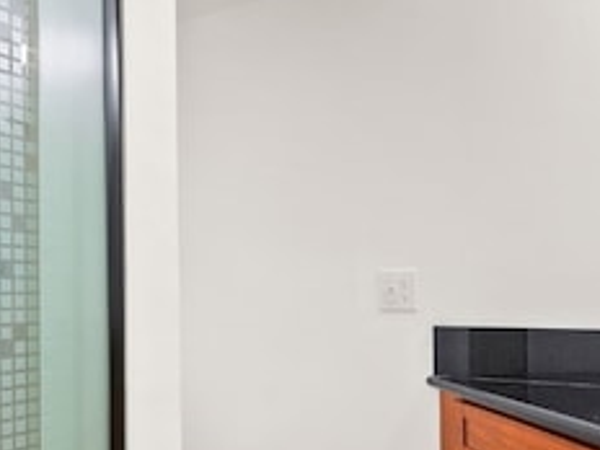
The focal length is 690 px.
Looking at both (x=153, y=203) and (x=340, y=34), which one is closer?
(x=153, y=203)

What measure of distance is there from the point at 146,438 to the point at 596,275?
1131 millimetres

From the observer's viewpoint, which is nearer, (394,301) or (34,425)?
(34,425)

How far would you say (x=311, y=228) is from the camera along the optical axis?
212cm

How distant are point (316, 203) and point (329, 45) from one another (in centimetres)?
47

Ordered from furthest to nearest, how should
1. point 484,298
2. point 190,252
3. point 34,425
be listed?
point 190,252 → point 484,298 → point 34,425

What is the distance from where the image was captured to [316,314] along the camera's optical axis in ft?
6.84

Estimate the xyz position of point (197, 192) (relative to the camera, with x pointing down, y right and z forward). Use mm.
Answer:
(-99, -338, 2373)

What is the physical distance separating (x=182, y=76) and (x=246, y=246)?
26.0 inches

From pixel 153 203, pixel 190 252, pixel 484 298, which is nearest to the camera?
pixel 153 203

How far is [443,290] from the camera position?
74.0 inches

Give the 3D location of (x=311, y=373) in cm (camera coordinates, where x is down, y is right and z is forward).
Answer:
(46, 4, 208)

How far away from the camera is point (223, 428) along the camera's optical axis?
88.5 inches

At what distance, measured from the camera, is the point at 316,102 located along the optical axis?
2.14 metres

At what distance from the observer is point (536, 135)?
5.83 feet

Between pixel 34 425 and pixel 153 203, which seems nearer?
pixel 34 425

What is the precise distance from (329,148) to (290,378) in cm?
72

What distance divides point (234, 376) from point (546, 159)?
1.18m

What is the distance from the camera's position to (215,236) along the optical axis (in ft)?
7.61

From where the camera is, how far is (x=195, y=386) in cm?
233

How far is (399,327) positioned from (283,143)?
69 cm

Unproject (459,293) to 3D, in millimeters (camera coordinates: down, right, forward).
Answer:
(193, 440, 1858)

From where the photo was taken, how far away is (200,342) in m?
2.33
